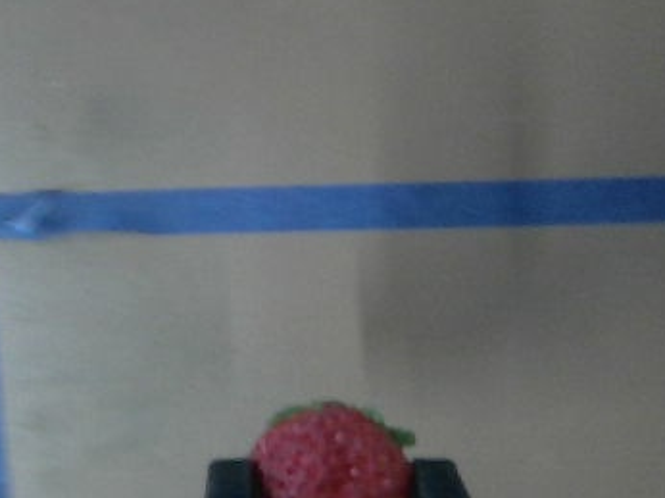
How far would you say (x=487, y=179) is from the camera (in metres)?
0.19

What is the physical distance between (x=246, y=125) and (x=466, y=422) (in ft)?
0.27

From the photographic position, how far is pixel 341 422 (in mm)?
154

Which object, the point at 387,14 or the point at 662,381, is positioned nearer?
the point at 387,14

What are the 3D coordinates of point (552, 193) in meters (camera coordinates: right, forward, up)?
(0.046, 0.190, 0.012)

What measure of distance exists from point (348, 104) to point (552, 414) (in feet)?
0.27

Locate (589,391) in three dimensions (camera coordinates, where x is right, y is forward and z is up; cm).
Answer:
(5.6, 20.1, -3.1)

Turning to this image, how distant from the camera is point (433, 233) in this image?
0.19 metres

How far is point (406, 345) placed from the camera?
19.8cm

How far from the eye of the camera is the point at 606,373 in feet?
0.66

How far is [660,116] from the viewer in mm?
186

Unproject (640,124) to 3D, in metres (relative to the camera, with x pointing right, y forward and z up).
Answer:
(0.063, 0.187, 0.026)

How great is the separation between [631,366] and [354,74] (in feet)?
0.29

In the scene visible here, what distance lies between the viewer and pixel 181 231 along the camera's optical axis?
190 millimetres

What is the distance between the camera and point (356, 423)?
15.4cm

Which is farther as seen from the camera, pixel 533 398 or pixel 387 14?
pixel 533 398

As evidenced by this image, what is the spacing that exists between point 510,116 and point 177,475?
10.8 cm

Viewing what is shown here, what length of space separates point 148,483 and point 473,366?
0.08 m

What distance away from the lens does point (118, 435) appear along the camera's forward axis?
0.661 ft

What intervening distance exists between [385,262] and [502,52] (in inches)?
1.96
